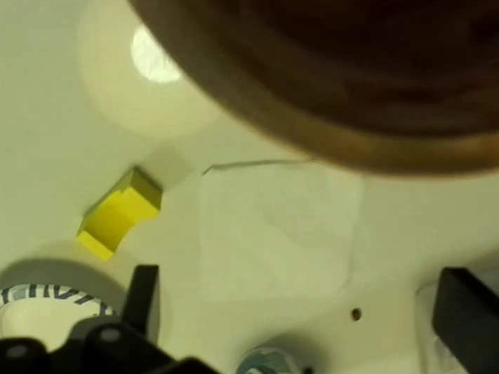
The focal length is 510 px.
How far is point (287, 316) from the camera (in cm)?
45.7
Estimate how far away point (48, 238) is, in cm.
40.8
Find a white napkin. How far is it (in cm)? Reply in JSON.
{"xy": [276, 231], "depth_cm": 40.9}
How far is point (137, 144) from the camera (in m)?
0.37
